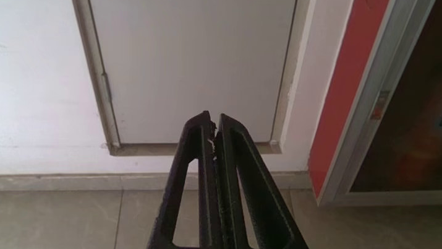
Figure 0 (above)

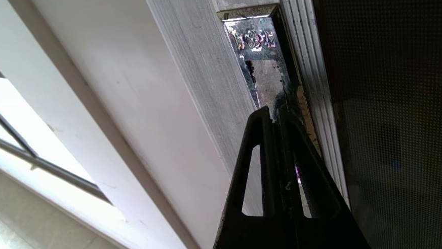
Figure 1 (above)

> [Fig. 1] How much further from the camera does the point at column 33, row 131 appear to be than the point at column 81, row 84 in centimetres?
91.4 centimetres farther.
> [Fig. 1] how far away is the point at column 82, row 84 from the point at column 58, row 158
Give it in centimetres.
Approximately 118.2 centimetres.
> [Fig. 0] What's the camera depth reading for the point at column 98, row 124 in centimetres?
Roughly 121.4 centimetres.
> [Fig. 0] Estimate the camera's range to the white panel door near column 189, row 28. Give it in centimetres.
The camera is 104.5 centimetres from the white panel door near column 189, row 28.
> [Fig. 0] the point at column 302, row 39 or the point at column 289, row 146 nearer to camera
The point at column 302, row 39 is the nearer one.
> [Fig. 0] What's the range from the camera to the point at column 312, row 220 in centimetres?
137.8 centimetres or so.
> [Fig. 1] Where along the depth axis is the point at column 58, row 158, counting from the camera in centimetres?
Somewhere near 181.7 centimetres.
